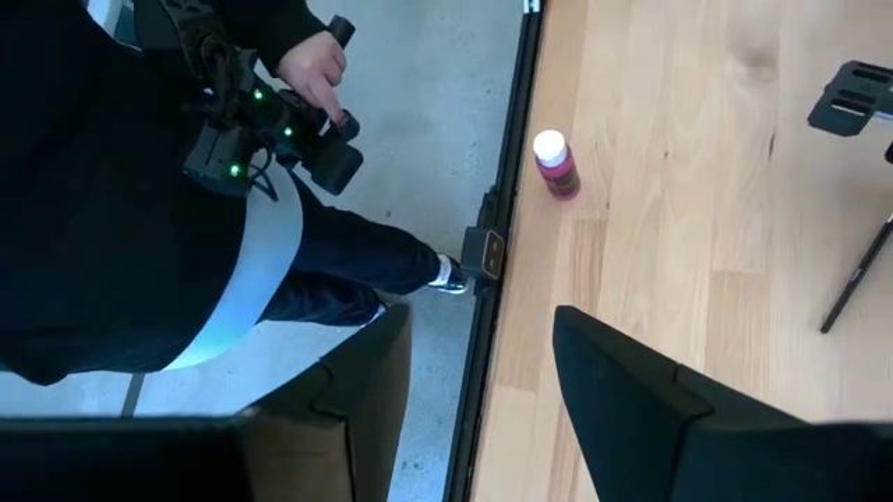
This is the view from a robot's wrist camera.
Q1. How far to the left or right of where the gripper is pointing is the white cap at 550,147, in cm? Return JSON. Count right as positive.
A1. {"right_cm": 8.1}

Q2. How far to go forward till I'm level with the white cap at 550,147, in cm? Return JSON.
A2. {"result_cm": 30.6}

